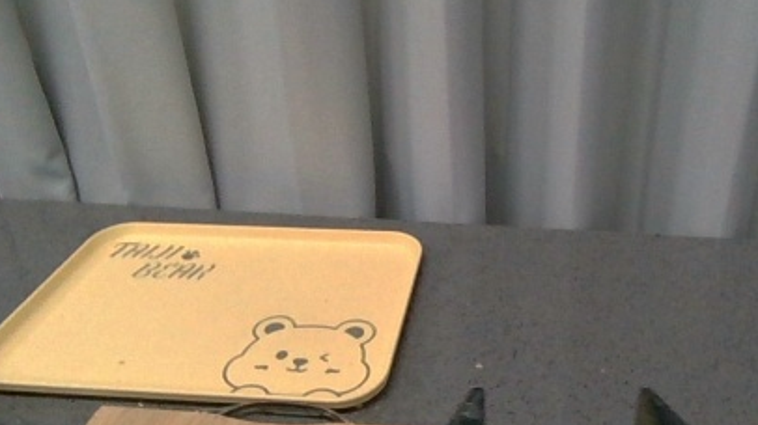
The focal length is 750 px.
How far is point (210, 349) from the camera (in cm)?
56.4
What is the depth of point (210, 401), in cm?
51.1
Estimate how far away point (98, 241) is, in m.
0.694
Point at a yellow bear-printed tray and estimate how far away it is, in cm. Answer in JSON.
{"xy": [210, 314], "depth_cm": 60.4}
